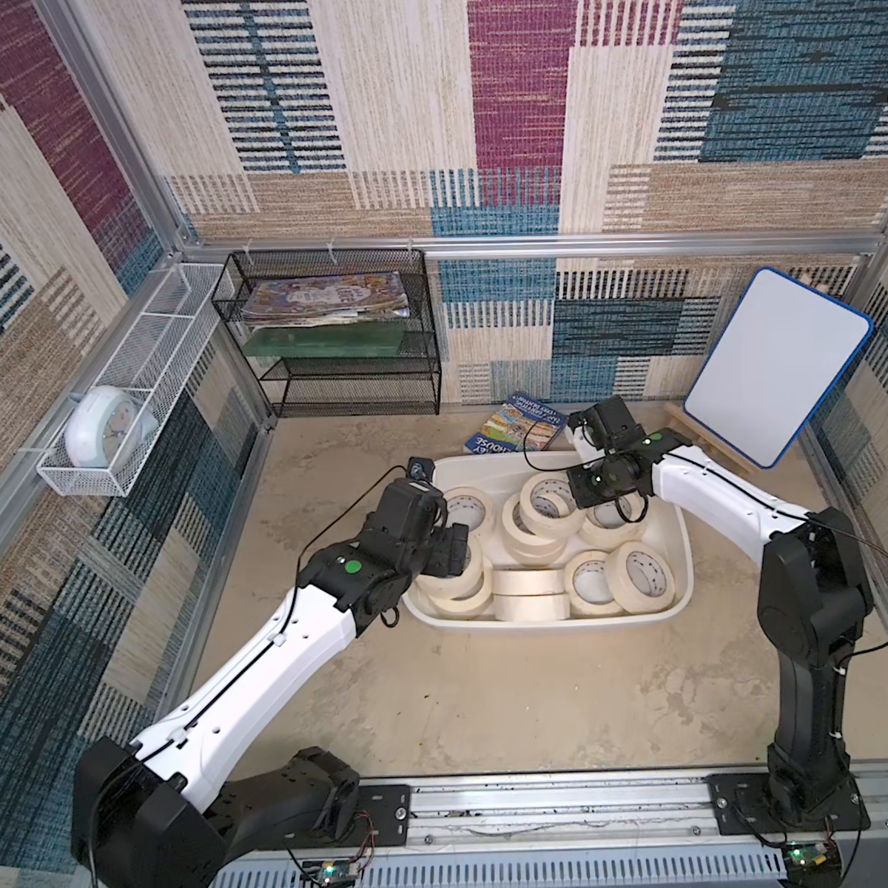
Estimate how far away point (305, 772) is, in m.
0.625
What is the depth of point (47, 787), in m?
0.679
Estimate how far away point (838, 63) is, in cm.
78.0
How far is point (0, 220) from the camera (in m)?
0.632
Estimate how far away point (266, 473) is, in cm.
113.9
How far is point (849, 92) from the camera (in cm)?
81.3
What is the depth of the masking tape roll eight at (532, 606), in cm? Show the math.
Edges: (494, 606), (571, 606)
Real size ≈ 11.7 cm
Apparent size = 571 - 494 = 77 px
Focal length ≈ 560 px
Distance from the camera = focal length · real size / apparent size = 560 · 11.7 / 77 = 85.1 cm
